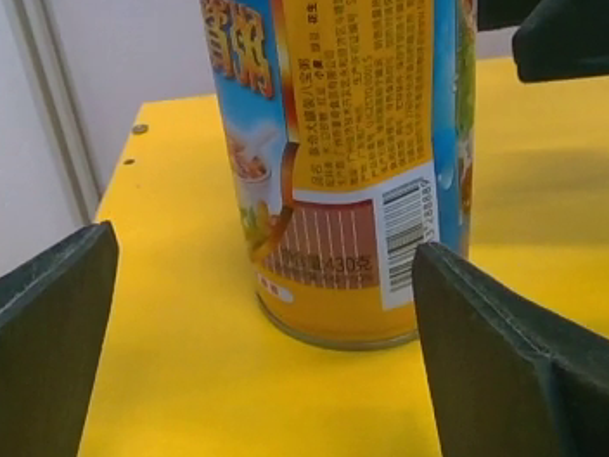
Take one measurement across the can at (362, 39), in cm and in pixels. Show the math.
Actual span ~ 6.2 cm
Edges: (208, 50), (474, 32)
Apparent span = sqrt((474 - 208)**2 + (50 - 32)**2) = 267 px
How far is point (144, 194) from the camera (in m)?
0.277
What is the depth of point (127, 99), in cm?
65.0
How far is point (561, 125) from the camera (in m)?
0.280
